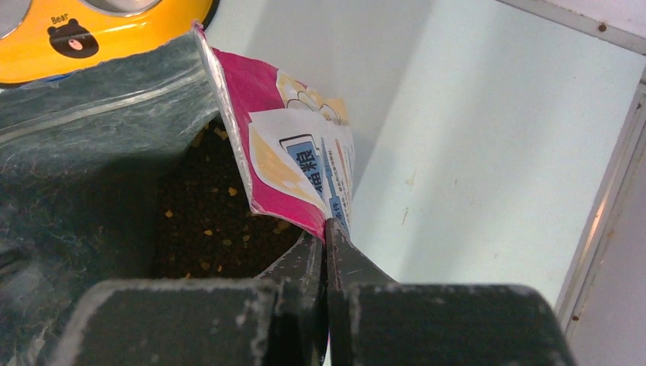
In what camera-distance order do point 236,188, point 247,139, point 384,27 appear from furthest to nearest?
point 384,27 > point 236,188 > point 247,139

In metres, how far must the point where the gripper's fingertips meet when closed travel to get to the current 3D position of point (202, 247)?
0.209

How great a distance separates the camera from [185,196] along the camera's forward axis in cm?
31.2

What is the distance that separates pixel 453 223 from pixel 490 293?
1.471 ft

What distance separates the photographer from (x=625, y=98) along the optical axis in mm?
452

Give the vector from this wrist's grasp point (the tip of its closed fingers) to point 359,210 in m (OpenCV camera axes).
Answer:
(0.046, 0.019, 0.295)

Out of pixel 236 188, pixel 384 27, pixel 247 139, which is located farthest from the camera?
pixel 384 27

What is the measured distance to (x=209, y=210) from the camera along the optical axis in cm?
31.3

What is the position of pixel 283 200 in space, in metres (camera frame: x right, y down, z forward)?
(-0.015, 0.006, 0.118)

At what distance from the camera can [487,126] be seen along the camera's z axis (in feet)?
1.461

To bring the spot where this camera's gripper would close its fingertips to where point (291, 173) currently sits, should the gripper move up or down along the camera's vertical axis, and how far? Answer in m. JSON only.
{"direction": "up", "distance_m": 0.022}

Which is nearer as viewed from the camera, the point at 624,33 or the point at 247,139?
the point at 247,139

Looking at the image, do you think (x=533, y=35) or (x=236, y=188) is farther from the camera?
(x=533, y=35)

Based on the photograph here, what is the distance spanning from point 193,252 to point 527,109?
1.499 ft

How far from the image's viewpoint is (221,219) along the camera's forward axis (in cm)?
31.4

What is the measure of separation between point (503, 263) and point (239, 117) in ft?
1.513

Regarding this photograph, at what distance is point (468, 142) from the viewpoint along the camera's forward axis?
17.53 inches

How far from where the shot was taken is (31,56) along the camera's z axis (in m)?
0.394

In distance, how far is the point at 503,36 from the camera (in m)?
0.441

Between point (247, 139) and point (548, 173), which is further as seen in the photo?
point (548, 173)

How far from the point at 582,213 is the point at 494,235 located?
5.16 inches

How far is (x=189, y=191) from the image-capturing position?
31.2 centimetres

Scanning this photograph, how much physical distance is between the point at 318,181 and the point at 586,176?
0.483m

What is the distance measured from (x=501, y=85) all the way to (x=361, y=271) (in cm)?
45.4

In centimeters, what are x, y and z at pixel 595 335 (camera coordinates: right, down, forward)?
(38.9, 21.9, 46.8)

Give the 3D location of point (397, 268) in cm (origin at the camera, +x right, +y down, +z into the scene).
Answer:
(9.8, 11.7, 45.1)

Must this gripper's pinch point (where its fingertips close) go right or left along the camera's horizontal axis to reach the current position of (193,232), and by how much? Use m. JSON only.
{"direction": "left", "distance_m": 0.127}
